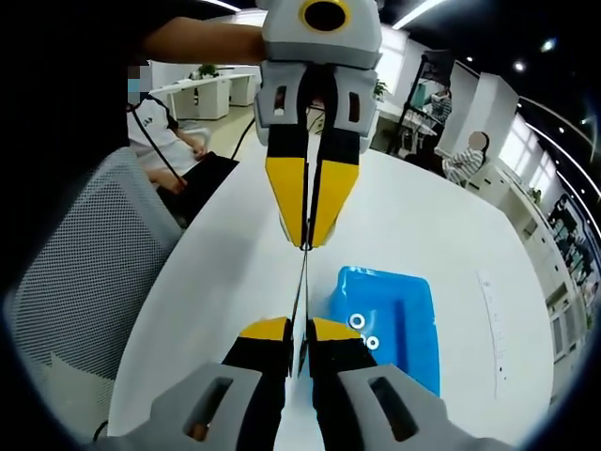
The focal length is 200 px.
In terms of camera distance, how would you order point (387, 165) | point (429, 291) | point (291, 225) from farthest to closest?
point (387, 165) > point (429, 291) > point (291, 225)

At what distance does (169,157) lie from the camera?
63.9 centimetres

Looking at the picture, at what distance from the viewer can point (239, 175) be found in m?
0.385

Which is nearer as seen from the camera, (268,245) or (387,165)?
(268,245)

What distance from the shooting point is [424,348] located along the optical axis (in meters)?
0.164

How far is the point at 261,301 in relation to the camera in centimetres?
22.0

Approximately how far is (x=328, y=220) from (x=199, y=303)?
0.191m

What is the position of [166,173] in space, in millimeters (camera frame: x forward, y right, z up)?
(593, -500, 210)

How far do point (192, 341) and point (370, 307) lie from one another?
0.716ft

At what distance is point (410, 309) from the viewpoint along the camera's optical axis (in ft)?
0.718

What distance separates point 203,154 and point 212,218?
0.629 metres

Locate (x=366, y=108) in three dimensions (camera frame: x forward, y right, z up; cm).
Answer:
(10.4, 4.1, 7.6)

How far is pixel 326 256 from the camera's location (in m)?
0.281

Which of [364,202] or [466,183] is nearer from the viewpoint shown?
[364,202]

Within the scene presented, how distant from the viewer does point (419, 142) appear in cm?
183.2

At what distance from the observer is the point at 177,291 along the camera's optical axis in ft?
0.666

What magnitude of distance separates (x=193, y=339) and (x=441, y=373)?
0.321 meters

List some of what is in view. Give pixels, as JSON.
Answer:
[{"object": "thin metal tweezers", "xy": [304, 276]}]
